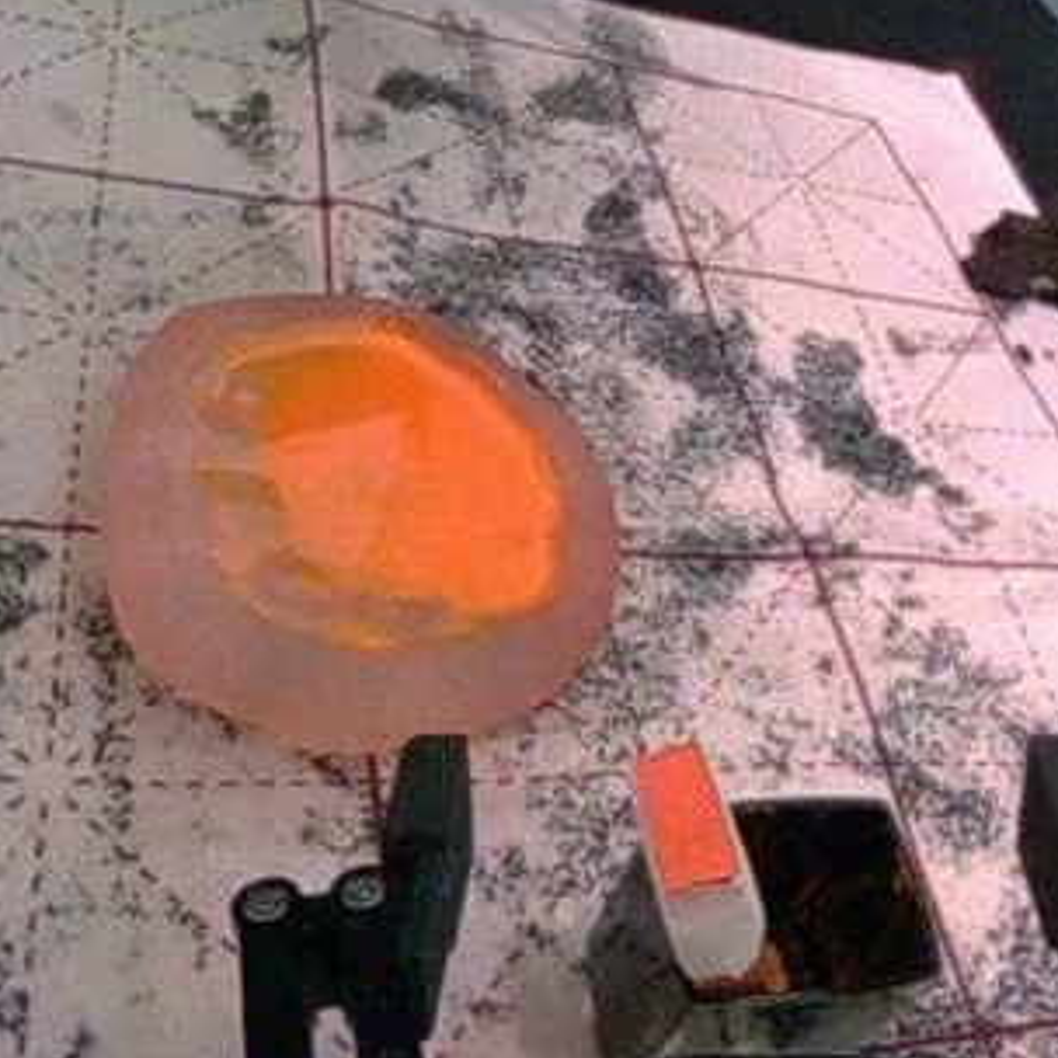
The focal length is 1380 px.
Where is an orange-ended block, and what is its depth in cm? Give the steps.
Location: (697, 850)
Edge pixels: (670, 749), (703, 885)
Span in the image = sqrt((703 - 670)^2 + (885 - 749)^2) = 140 px
Real span: about 1.6 cm
Distance = focal length * real span / span in the image = 1380 * 1.6 / 140 = 15.8 cm
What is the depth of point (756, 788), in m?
0.252
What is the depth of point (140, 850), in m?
0.201
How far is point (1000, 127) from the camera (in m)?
0.514
